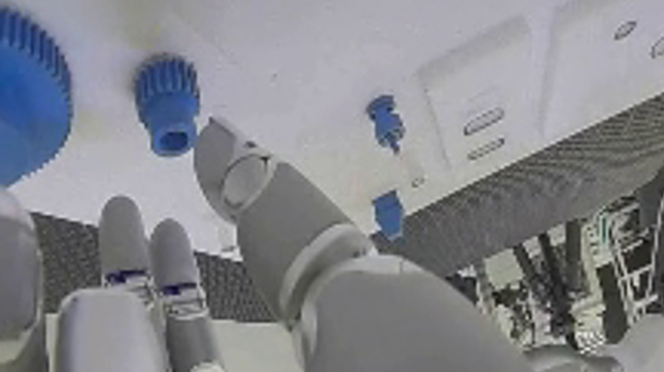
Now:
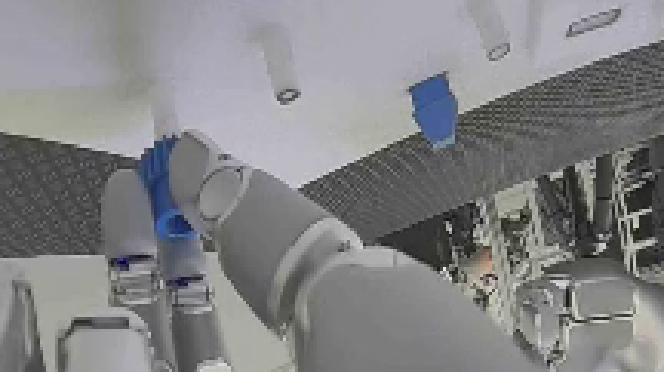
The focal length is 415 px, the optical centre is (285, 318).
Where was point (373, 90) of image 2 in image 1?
[347, 207]
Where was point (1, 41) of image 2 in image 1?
[147, 191]
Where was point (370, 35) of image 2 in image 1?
[340, 179]
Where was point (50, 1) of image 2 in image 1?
[176, 176]
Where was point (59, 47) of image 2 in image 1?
[174, 195]
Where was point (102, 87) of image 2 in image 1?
[190, 214]
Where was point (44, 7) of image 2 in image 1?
[173, 178]
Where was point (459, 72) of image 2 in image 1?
[405, 189]
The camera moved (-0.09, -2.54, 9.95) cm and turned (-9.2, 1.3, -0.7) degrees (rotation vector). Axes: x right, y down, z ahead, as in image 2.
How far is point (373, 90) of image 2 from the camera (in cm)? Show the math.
In image 1: (347, 207)
Lens distortion: too large to triangulate
Estimated depth ≈ 17.0 cm
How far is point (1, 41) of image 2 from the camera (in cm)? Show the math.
In image 1: (147, 191)
Lens distortion: too large to triangulate
Estimated depth ≈ 7.8 cm
